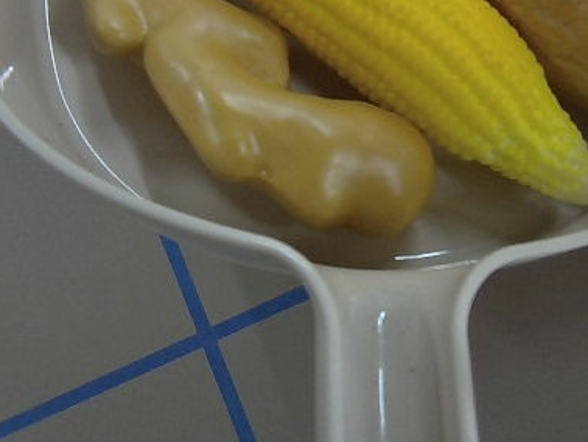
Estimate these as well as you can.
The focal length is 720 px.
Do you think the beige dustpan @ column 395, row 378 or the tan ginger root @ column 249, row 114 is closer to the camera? the beige dustpan
